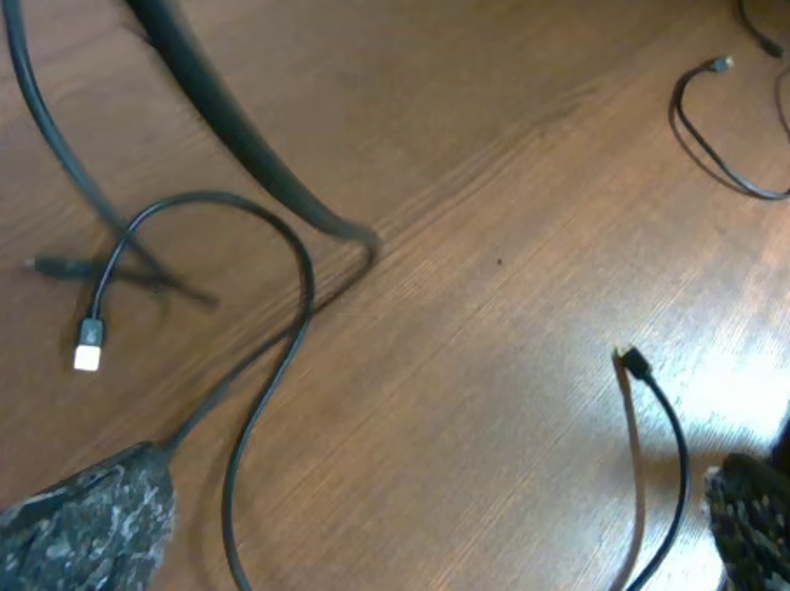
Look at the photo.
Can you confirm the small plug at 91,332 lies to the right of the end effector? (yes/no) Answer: no
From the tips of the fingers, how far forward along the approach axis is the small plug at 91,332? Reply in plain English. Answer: Still 8.9in.
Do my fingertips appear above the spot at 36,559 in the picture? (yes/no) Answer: Yes.
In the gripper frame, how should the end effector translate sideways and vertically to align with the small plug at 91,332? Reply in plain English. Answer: Go 8.9in left and 4.4in down.
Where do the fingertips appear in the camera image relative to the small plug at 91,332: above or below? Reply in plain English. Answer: In the camera image, the fingertips are below the small plug at 91,332.
